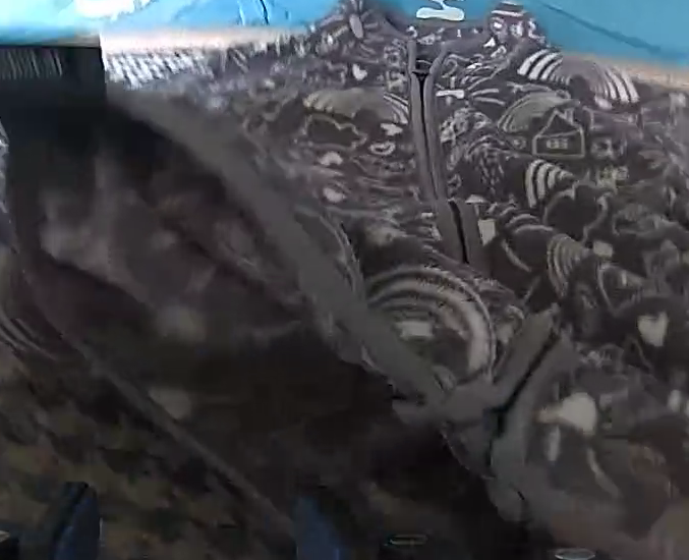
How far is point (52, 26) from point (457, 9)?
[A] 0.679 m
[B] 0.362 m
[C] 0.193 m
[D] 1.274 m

[B] 0.362 m

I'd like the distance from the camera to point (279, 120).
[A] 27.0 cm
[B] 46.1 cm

[B] 46.1 cm

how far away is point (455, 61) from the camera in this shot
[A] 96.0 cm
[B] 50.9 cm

[B] 50.9 cm

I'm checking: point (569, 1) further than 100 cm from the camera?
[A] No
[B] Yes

[A] No

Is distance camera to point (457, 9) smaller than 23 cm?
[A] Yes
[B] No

[B] No

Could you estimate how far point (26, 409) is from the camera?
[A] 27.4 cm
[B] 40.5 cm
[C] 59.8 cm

[A] 27.4 cm

